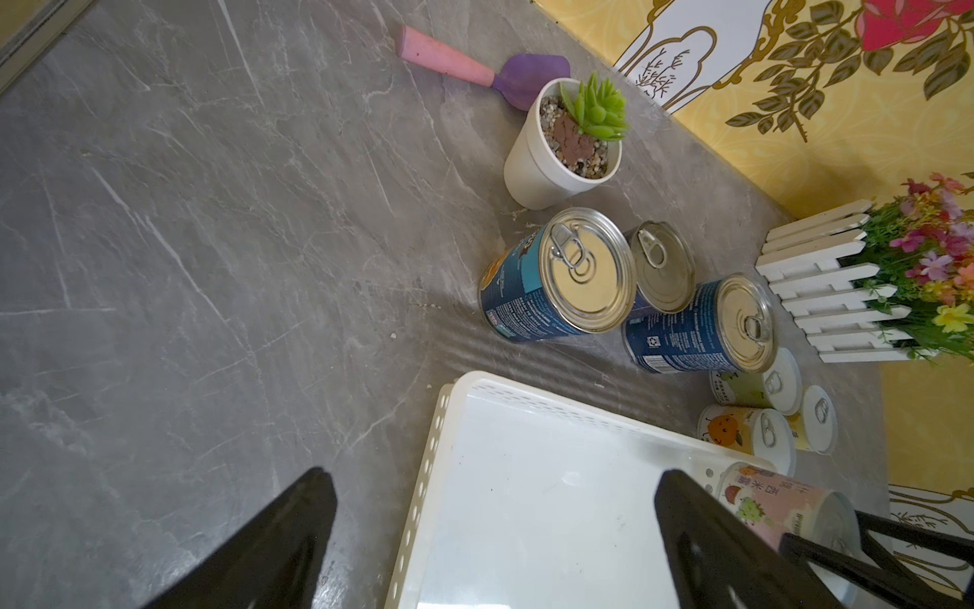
### How much should the hand move in the plane perpendicular to the gripper's axis to point right at the white pot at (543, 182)? No need to be exact.
2 inches right, 1 inch up

### Determine how far the end effector tips are from the dark-labelled can at (718, 335). No need to be exact.
About 11 inches

### is the dark can at (657, 246) more right than the gripper fingers
(yes/no)
Yes

### Ignoring left-right and up-down, how far ahead of the fingers along the approach axis is the dark can at (657, 246)? No need to be exact.
About 8 inches

